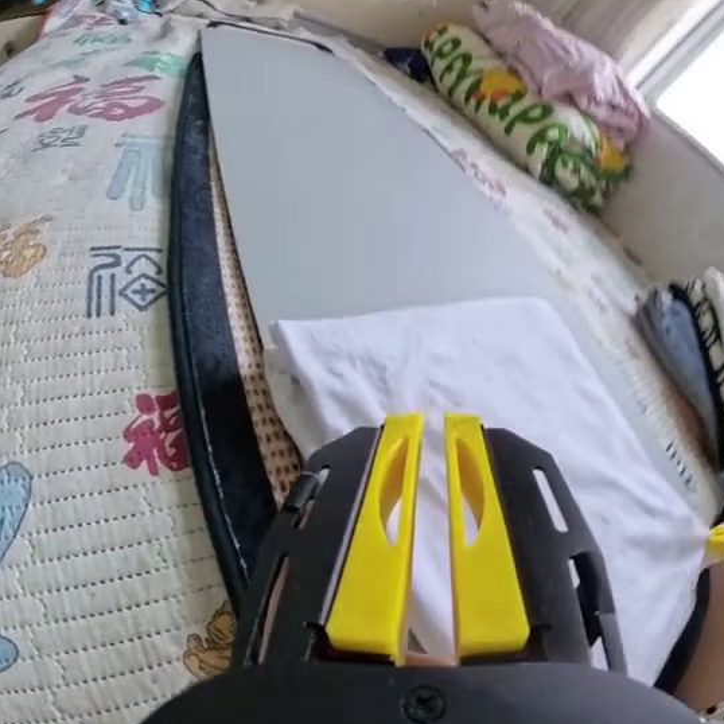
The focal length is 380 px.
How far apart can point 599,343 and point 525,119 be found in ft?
4.73

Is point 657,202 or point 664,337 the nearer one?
point 664,337

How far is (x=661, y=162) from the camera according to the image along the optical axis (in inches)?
62.18

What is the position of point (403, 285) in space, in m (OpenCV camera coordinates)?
(0.049, -0.094, 0.463)

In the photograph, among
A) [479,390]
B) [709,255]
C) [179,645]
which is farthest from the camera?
[709,255]

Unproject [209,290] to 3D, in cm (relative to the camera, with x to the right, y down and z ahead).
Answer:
(-14.6, -7.0, 34.9)

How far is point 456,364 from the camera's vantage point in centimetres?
37.9

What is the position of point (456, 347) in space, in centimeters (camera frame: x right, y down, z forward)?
(10.0, -1.6, 39.4)

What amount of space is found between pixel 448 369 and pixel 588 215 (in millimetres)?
2036

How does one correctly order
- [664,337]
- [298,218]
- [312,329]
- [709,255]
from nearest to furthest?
[312,329], [298,218], [664,337], [709,255]

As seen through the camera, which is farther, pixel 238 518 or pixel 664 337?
pixel 664 337

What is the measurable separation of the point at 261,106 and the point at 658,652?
1.09 metres

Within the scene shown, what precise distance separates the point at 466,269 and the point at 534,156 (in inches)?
56.66

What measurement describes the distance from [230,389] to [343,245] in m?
0.25

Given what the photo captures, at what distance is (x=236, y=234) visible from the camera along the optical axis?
15.83 inches

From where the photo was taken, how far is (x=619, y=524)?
351 millimetres

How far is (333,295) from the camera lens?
1.318 feet

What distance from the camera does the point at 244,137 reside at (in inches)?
21.80

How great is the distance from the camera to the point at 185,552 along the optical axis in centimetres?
22.5

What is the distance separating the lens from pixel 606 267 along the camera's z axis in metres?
1.22

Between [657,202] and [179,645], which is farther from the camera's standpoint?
[657,202]

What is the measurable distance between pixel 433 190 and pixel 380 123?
33.7 cm

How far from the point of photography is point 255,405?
30.3 centimetres
